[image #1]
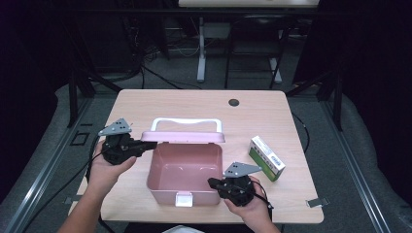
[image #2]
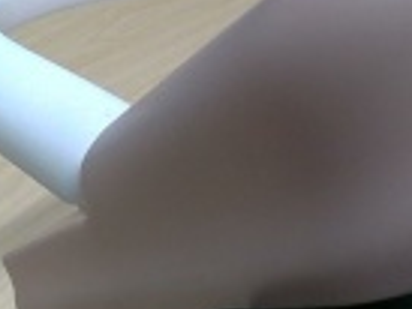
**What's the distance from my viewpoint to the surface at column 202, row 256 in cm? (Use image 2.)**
Approximately 8.7 cm.

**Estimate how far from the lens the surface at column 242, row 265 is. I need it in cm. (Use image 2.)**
Approximately 8.3 cm.

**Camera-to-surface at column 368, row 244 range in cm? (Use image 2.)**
Approximately 7.1 cm.

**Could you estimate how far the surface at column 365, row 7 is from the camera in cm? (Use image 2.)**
Approximately 6.2 cm.

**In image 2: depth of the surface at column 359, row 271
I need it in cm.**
Approximately 7.3 cm.

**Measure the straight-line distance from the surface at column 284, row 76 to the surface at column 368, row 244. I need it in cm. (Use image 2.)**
Approximately 2.1 cm.

